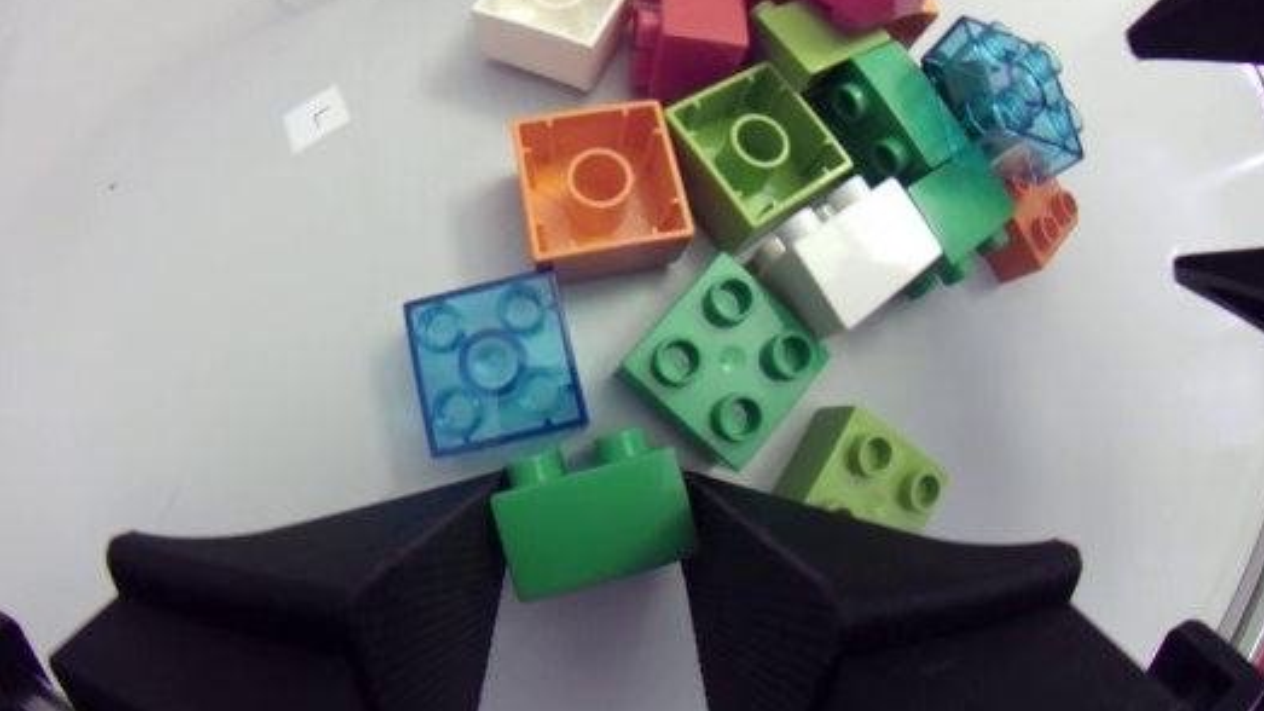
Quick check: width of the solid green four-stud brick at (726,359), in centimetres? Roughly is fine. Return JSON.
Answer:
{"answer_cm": 3}
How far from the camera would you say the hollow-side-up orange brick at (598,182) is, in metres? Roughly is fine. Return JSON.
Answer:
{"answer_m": 0.11}
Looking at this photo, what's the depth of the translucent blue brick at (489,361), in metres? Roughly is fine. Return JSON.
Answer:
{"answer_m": 0.10}
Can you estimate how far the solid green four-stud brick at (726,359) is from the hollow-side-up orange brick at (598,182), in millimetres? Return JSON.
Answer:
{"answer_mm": 45}
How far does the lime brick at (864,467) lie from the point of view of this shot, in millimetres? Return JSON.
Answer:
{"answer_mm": 99}
